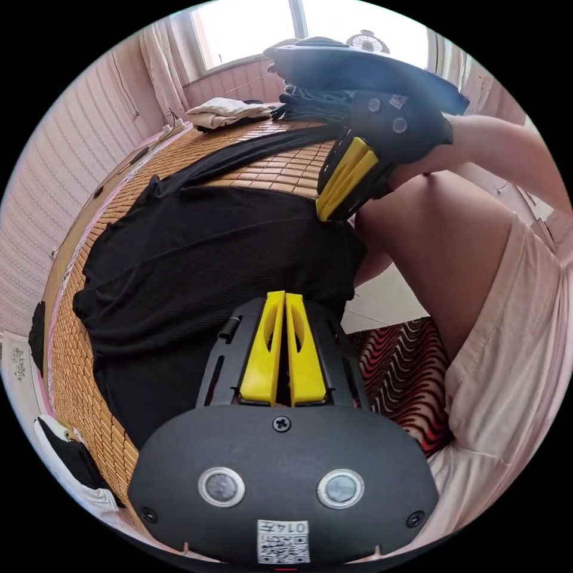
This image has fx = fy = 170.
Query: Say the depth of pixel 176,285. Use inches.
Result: It's roughly 6.9 in from the lens.
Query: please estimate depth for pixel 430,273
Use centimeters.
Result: Somewhere near 14.8 cm.
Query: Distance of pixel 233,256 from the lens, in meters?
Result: Maybe 0.183 m.
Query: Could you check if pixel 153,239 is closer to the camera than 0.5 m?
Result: yes
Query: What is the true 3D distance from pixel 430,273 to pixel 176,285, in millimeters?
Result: I'd say 297 mm.
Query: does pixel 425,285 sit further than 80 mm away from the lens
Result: yes
